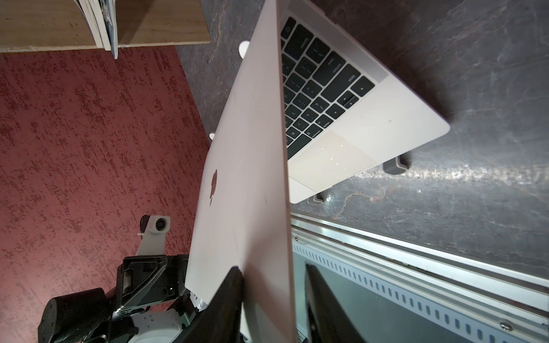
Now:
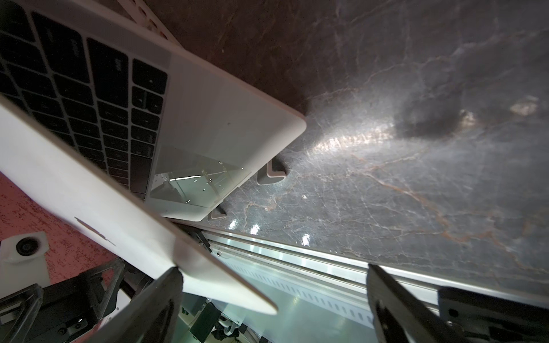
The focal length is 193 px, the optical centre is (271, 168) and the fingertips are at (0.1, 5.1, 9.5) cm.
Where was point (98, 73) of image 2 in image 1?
[335, 81]
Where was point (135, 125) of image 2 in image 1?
[325, 114]
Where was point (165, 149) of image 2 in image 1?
[328, 133]
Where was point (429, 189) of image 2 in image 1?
out of view
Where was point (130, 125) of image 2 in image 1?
[322, 114]
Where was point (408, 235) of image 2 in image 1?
[526, 235]
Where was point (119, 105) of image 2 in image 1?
[328, 100]
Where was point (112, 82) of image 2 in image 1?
[338, 87]
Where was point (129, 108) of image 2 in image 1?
[332, 103]
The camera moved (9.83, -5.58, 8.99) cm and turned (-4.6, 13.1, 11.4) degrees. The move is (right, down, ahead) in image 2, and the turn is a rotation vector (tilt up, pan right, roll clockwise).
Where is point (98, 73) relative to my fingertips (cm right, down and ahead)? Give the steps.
Match in image 1: (335, 81)
Lens distortion: small
Without the rotation = (335, 81) rotated by (4.6, -13.1, -11.4) degrees = (271, 59)
Parallax in x = 271 - 98 = 173 px
Pixels from centre = 271 - 271 = 0 px
Depth = (focal length * move right - pixels from centre * move ahead) / parallax = (193 * 9.83 - 0 * 8.99) / 173 = (1897.19 - 0) / 173 = 1897.19 / 173 = 11.0 cm
Right of the camera: about -9.9 cm
Down from the camera: about -5.1 cm
From the fingertips = (right, down, depth) - fingertips = (-9.9, -5.1, 11.0) - (0.1, 5.1, 9.5) = (-10.0, -10.2, 1.5) cm
Is that point where the fingertips would close? no
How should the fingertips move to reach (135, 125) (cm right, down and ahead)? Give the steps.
Match in image 1: (325, 114)
Lens distortion: small
Without the rotation = (325, 114) rotated by (4.6, -13.1, -11.4) degrees = (268, 94)
Parallax in x = 268 - 135 = 133 px
Pixels from centre = 268 - 271 = -3 px
Depth = (focal length * move right - pixels from centre * move ahead) / parallax = (193 * 9.83 - (-3) * 8.99) / 133 = (1897.19 - (-26.97)) / 133 = 1924.16 / 133 = 14.5 cm
Right of the camera = (x - centre x) * depth / focal length = (135 - 271) * 14.5 / 193 = -10.2 cm
Down from the camera = (y - centre y) * depth / focal length = (125 - 168) * 14.5 / 193 = -3.2 cm
From the fingertips = (right, down, depth) - fingertips = (-10.2, -3.2, 14.5) - (0.1, 5.1, 9.5) = (-10.3, -8.3, 5.0) cm
Is that point where the fingertips would close? no
